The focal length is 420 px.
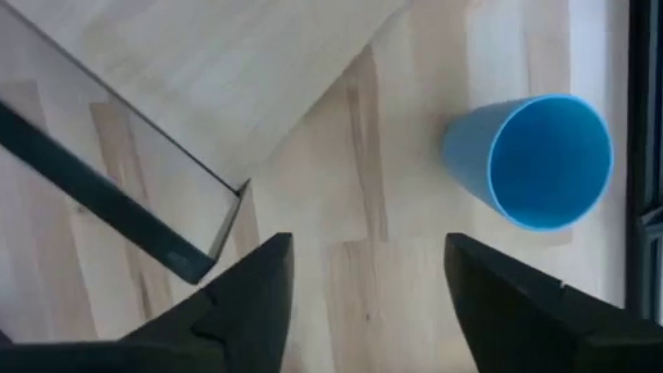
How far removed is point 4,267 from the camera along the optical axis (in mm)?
301

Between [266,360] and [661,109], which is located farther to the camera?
[661,109]

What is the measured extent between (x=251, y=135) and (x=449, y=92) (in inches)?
6.19

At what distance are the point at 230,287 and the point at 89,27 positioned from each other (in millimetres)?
233

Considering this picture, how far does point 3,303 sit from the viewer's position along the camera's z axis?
30.5cm

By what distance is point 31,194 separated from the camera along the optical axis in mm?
294

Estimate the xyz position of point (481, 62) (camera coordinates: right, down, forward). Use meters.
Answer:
(0.116, -0.096, 0.318)

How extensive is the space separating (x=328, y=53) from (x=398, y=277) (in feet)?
0.613

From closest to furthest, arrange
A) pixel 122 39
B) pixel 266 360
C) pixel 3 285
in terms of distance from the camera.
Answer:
1. pixel 266 360
2. pixel 122 39
3. pixel 3 285

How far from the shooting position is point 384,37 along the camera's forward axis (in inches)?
12.01

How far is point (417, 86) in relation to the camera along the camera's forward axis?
315mm

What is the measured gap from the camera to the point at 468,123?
0.275m

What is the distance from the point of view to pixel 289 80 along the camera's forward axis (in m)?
0.259

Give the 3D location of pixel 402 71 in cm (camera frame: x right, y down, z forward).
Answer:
(5.3, -8.7, 31.1)

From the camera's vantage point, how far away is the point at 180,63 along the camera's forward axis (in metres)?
0.249

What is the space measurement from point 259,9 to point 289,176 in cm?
11.9

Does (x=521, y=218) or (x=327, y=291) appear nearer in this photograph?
(x=521, y=218)

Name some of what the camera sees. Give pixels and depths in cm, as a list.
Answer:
- light-blue cup [535, 162]: 29.4 cm
